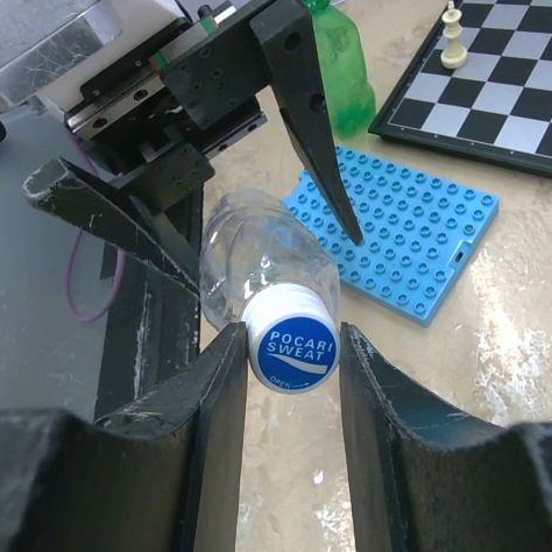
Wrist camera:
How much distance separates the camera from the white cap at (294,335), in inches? 5.5
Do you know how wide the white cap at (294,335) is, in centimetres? 2.8
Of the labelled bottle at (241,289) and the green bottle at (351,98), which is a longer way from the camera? green bottle
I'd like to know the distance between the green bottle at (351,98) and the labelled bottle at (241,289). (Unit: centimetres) 33.8
